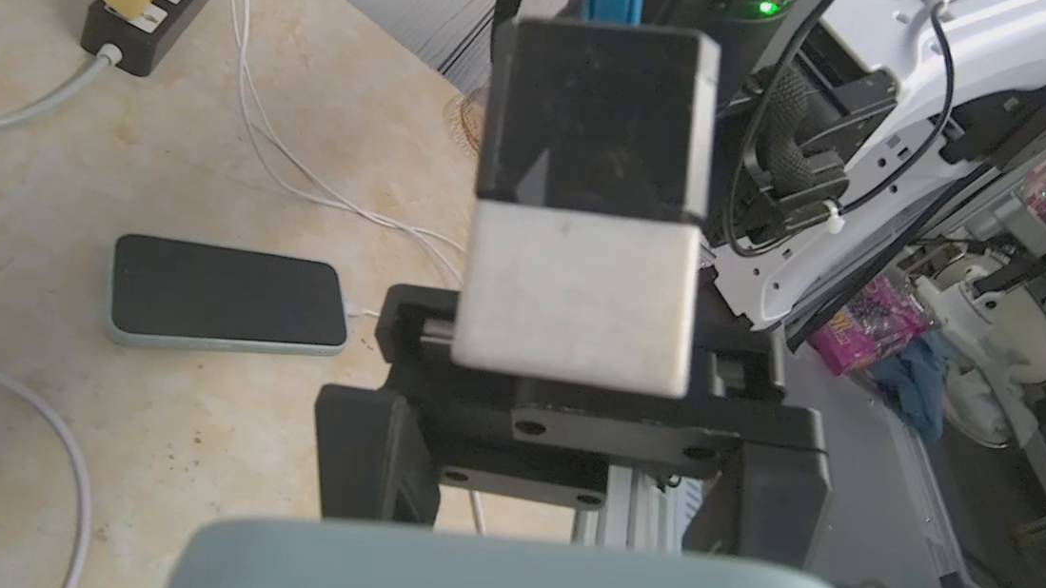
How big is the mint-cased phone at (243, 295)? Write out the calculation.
Actual size ≈ 14.3 cm
Endpoints: (111, 289), (343, 301)
Apparent size = √((343 - 111)² + (301 - 289)²) = 232 px
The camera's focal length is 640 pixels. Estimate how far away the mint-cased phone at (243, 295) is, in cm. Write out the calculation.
Depth = focal length · actual size / apparent size = 640 · 14.3 / 232 = 39.4 cm
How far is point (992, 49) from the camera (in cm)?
32.0
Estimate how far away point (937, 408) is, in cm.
94.5
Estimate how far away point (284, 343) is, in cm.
42.0
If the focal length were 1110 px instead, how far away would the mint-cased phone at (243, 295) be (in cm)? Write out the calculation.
Depth = focal length · actual size / apparent size = 1110 · 14.3 / 232 = 68.4 cm
